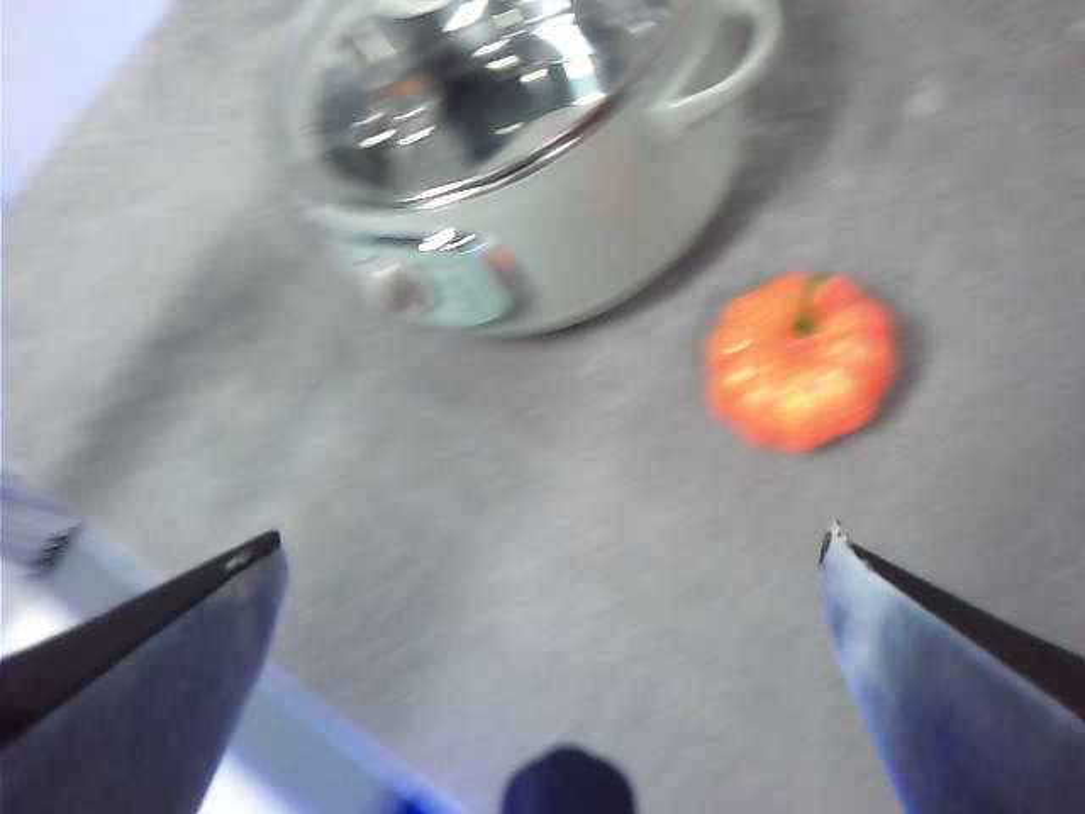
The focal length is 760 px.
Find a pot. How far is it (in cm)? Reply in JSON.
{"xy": [560, 223], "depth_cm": 35.7}
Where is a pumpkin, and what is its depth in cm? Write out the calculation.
Location: (801, 360)
Endpoints: (801, 273), (801, 451)
Apparent size = 451 - 273 = 178 px
Physical size ≈ 8.3 cm
Distance from the camera = focal length * physical size / apparent size = 760 * 8.3 / 178 = 35.4 cm
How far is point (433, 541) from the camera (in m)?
0.426
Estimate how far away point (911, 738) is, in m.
0.105
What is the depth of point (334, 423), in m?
0.487
